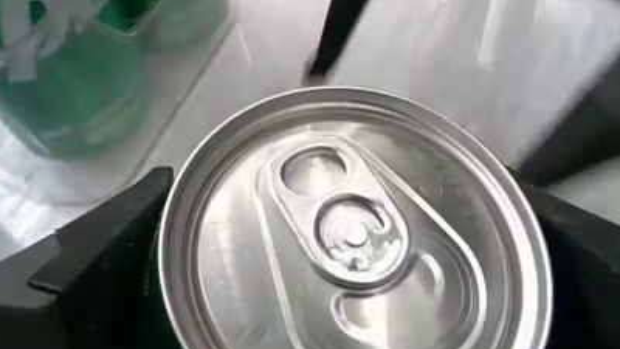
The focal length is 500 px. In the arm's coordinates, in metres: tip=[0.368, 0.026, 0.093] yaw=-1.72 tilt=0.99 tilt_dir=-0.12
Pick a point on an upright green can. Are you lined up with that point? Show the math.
Upright green can: pixel (355, 236)
Where the gripper would land, going straight down: (335, 195)
Offset right in the image ≈ 0.001 m
Offset up in the image ≈ -0.020 m
Image right, in the arm's axes = (cos(yaw), sin(yaw)) = (cos(-1.72), sin(-1.72)) = (-0.149, -0.989)
Image up, in the arm's axes = (-sin(yaw), cos(yaw)) = (0.989, -0.149)
Move = offset right × image right + offset up × image up = 0.001 × (-0.149, -0.989) + (-0.020) × (0.989, -0.149) = (-0.020, 0.002) m
New position = tip + move = (0.368, 0.026) + (-0.020, 0.002) = (0.348, 0.028) m
Length of the move = √((-0.020)² + 0.002²) = 0.02010 m
Lined up (within 0.02 m)? 0.02010 ≥ 0.02, so no
